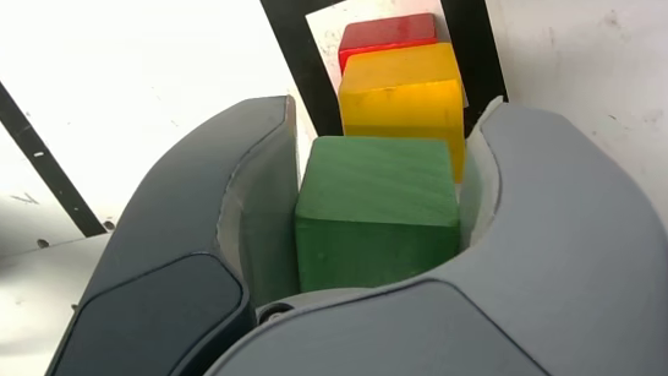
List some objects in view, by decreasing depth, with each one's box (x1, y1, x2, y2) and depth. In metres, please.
- red wooden block: [338, 13, 438, 72], 0.201 m
- yellow wooden block: [339, 43, 465, 182], 0.157 m

